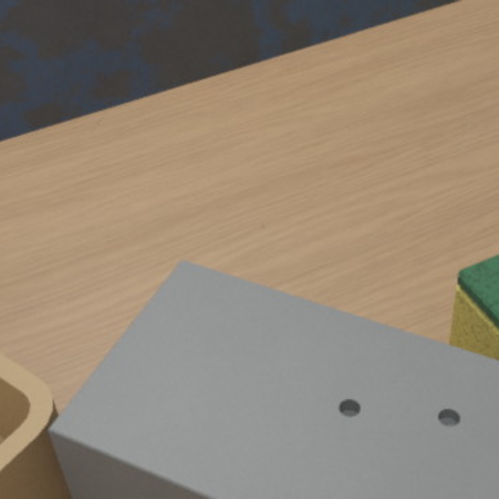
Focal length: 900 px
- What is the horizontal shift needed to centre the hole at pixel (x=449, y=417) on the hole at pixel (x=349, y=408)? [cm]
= 3
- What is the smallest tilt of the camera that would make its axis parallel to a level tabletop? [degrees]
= 43
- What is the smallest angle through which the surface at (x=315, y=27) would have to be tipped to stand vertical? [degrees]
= 0
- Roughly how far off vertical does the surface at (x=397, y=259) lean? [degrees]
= 90
